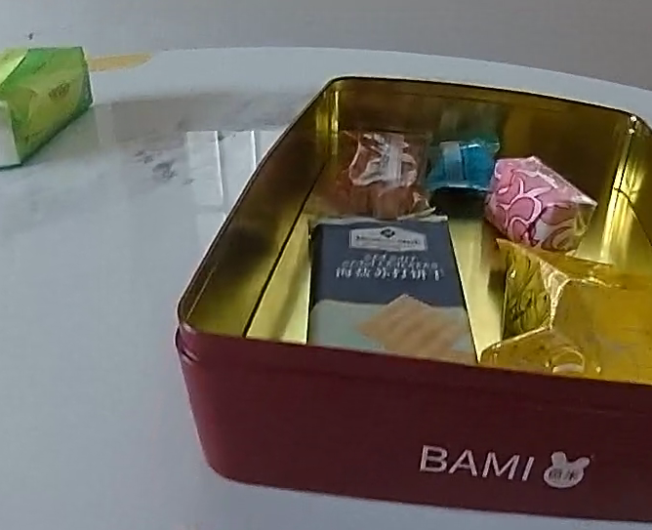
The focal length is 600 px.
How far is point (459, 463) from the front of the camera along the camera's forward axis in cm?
14.1

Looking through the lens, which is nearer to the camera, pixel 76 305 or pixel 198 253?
pixel 76 305

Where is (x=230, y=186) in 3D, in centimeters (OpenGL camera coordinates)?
(-5.2, 4.4, -32.9)

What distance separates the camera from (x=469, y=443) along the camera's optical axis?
137 mm

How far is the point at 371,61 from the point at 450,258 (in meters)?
0.405

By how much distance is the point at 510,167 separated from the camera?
0.874 ft

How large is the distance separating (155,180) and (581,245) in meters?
0.235

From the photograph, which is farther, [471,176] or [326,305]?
[471,176]

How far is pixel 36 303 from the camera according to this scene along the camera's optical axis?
0.243 metres

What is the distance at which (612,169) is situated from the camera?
319mm

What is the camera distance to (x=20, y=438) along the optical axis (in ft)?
0.584

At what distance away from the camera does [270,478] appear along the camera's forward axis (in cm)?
15.8

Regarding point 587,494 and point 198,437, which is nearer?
point 587,494

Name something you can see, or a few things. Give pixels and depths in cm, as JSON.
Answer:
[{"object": "red tin", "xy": [498, 439], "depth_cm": 13.4}]

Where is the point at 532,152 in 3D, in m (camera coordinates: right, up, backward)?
(0.116, 0.068, -0.329)

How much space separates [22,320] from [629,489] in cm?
23.4

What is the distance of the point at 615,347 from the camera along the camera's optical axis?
18.2cm

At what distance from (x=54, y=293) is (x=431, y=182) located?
0.608 feet
